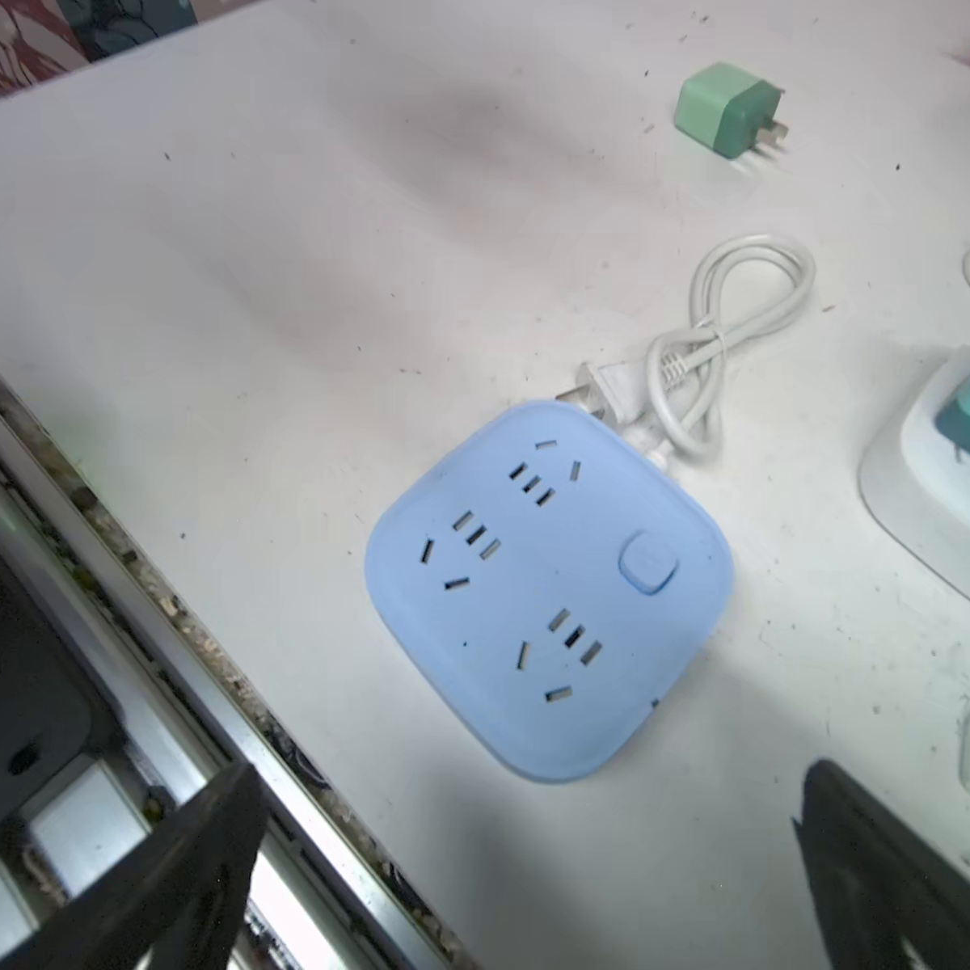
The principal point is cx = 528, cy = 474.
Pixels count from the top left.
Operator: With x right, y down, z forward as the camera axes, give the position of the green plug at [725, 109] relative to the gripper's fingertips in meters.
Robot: [0.112, -0.247, 0.217]
